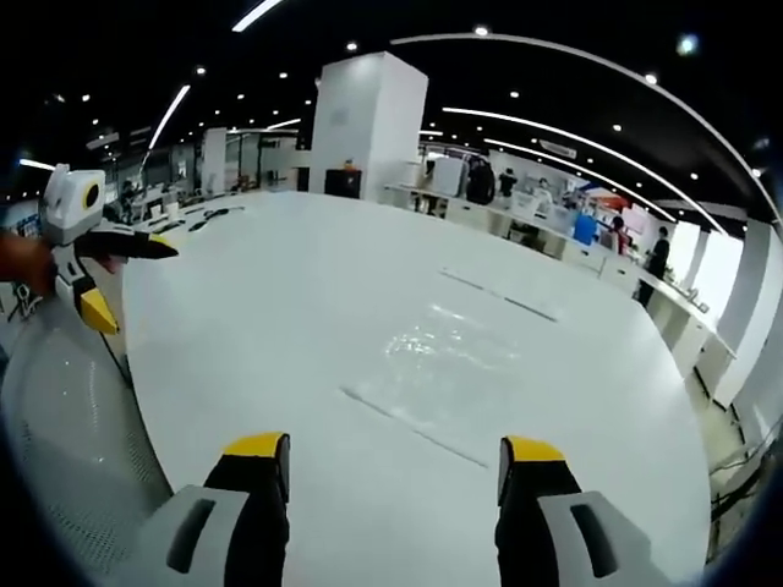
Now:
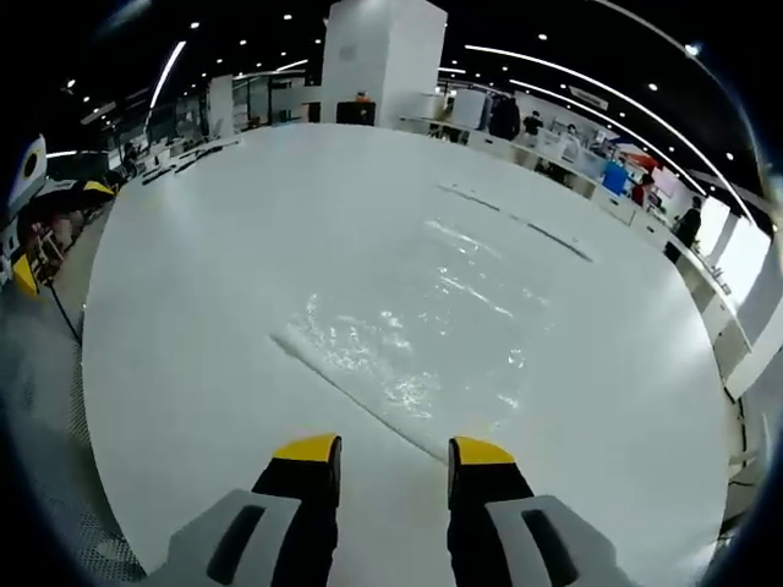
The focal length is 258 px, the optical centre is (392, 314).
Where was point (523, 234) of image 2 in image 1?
[501, 306]
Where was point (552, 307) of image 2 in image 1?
[524, 361]
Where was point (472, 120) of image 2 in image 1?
[451, 187]
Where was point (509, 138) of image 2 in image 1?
[485, 203]
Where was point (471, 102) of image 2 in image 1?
[450, 169]
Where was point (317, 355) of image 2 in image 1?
[375, 403]
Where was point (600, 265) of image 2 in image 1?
[564, 322]
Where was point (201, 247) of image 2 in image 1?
[248, 317]
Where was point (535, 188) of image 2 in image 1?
[510, 259]
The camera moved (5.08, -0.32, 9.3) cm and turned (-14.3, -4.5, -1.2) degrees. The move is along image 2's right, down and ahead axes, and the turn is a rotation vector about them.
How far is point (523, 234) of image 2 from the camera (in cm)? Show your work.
Same point in image 1: (501, 306)
Lens distortion: too large to triangulate
Depth by eye ≈ 32.5 cm
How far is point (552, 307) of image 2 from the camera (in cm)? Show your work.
Same point in image 1: (524, 361)
Lens distortion: too large to triangulate
Depth by eye ≈ 22.2 cm
